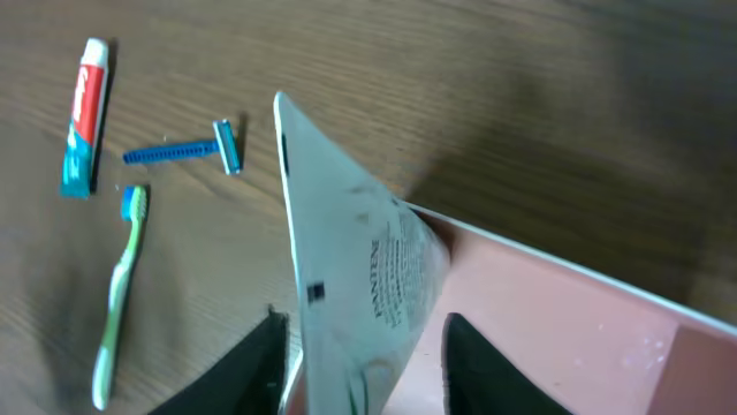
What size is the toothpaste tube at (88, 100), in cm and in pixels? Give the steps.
Real size ≈ 14.7 cm
Edges: (73, 196), (98, 39)
Size in the image = √((98 − 73)² + (196 − 39)²) = 159 px
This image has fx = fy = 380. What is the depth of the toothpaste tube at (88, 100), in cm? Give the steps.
Depth = focal length × real size ÷ size in the image = 380 × 14.7 ÷ 159 = 35.1 cm
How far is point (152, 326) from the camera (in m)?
0.311
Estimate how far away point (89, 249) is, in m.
0.336
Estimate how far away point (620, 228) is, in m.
0.240
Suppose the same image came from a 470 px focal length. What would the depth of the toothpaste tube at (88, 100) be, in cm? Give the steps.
Depth = focal length × real size ÷ size in the image = 470 × 14.7 ÷ 159 = 43.5 cm
